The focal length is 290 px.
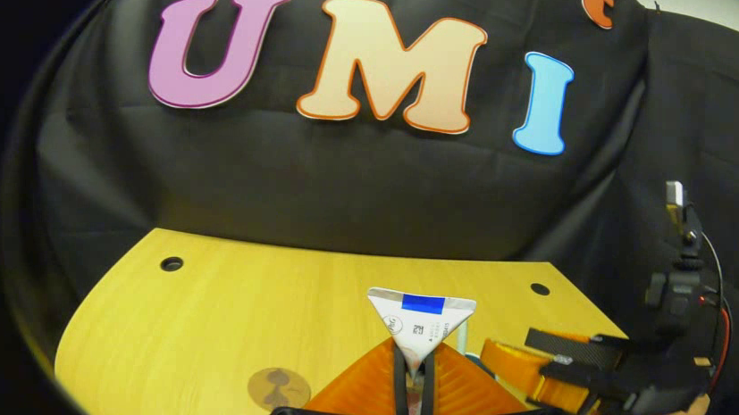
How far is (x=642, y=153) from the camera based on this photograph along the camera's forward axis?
53.9cm

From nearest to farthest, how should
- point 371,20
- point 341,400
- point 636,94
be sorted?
point 341,400, point 371,20, point 636,94

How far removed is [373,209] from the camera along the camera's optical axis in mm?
653

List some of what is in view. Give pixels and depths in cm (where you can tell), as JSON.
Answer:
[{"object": "red cable", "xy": [727, 330]}, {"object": "toothpaste", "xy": [421, 326], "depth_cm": 12.5}]

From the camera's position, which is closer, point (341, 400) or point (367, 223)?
point (341, 400)

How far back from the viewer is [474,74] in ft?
1.75

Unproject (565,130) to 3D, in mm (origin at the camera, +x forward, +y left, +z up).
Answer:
(602, -504, 243)

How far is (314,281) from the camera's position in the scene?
0.56 metres

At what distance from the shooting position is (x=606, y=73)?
53.9cm

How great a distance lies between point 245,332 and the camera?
1.288 ft

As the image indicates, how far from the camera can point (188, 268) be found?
0.51 meters

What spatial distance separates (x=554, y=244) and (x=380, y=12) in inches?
33.38

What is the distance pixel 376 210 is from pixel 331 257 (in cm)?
16.3

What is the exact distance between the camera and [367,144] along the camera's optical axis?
0.58m

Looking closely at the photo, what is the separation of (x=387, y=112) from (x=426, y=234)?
0.35 metres

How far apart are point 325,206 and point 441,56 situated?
44.4 cm

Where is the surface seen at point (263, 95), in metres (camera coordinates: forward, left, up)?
(0.494, 0.215, 0.247)

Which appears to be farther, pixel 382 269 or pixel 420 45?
pixel 382 269
